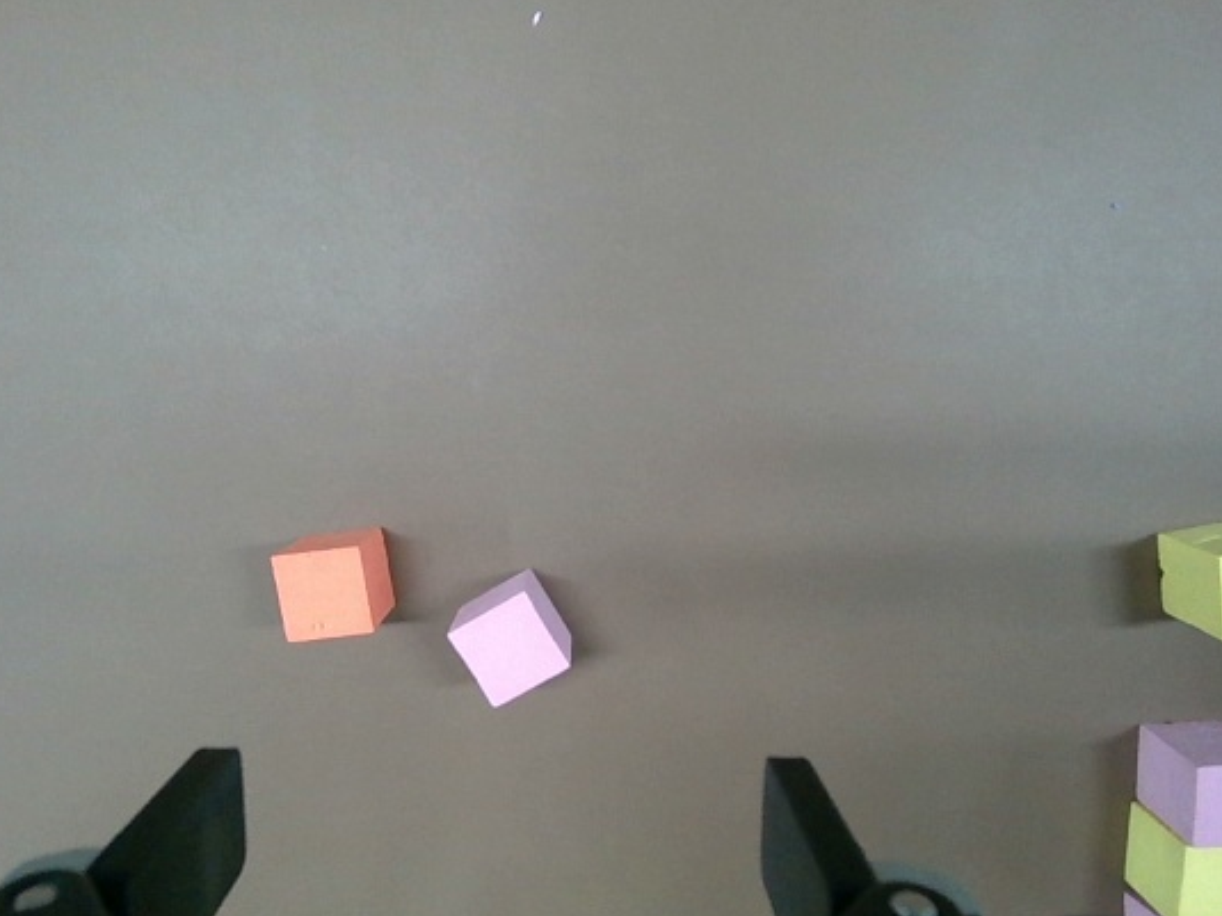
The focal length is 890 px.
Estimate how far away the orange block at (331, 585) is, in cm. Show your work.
True size: about 7.5 cm
Endpoints: (278, 594), (389, 577)
Size in pixels = sqrt((389 - 278)^2 + (594 - 577)^2) = 112 px
Depth = focal length * true size / size in pixels = 890 * 7.5 / 112 = 59.6 cm
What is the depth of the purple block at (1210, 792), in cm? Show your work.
True size: about 8.5 cm
Endpoints: (1210, 722), (1210, 846)
Size in pixels = 846 - 722 = 124 px
Depth = focal length * true size / size in pixels = 890 * 8.5 / 124 = 61.0 cm
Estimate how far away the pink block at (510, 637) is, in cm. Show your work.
True size: about 6.8 cm
Endpoints: (486, 595), (537, 684)
Size in pixels = sqrt((537 - 486)^2 + (684 - 595)^2) = 103 px
Depth = focal length * true size / size in pixels = 890 * 6.8 / 103 = 58.8 cm
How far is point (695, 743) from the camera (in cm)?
65.3
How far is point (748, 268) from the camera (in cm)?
59.9
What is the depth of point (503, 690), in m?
0.58
